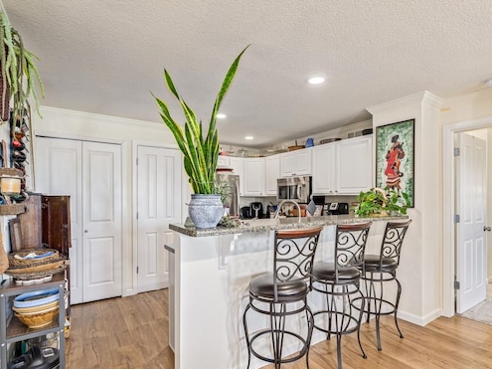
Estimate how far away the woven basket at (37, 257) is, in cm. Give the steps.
Edges: (8, 260), (60, 255)
True span: about 31.4 cm
Apparent span = sqrt((60 - 8)^2 + (260 - 255)^2) = 52 px
Focal length: about 290 px
Distance = focal length * true span / apparent span = 290 * 31.4 / 52 = 175.1 cm
